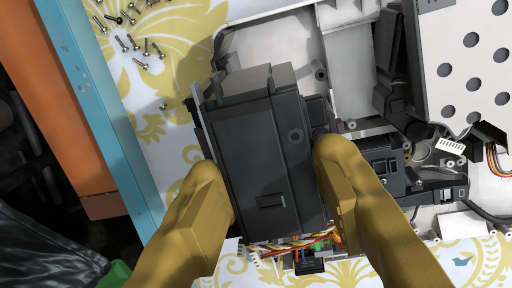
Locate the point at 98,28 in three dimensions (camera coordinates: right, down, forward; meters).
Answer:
(-0.124, -0.091, 0.256)

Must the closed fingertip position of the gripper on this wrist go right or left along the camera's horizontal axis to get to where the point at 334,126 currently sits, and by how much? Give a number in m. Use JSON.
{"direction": "right", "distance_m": 0.027}

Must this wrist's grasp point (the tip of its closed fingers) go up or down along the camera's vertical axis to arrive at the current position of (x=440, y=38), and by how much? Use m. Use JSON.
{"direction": "up", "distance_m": 0.069}

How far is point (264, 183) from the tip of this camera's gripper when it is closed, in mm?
7

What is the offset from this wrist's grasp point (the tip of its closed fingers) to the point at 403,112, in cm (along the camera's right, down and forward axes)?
(8.8, -3.5, 7.2)

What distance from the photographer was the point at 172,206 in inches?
4.62

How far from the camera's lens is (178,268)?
98 millimetres

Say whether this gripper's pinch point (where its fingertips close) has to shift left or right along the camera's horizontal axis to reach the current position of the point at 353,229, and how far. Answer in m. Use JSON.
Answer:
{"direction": "right", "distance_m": 0.022}

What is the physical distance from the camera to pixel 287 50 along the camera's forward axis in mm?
239

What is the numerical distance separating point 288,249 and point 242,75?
85mm

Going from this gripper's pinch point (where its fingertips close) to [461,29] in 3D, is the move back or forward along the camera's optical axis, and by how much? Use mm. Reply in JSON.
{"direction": "forward", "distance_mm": 29}

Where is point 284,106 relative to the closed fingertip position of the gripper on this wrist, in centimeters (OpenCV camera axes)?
(0.3, -2.8, -1.7)

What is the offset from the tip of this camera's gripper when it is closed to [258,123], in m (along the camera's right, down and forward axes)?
(-0.006, -0.022, -0.015)

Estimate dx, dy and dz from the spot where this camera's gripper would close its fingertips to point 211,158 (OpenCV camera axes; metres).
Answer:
(-0.026, -0.008, 0.002)

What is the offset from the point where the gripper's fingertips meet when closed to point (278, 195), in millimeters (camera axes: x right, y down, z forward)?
(2, 6, -6)

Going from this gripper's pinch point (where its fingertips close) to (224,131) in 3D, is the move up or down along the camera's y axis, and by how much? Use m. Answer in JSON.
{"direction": "up", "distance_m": 0.019}

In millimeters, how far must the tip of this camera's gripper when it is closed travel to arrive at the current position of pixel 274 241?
159

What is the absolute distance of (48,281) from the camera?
0.48 meters

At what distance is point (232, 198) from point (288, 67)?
2.74 inches

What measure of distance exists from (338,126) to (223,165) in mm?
53
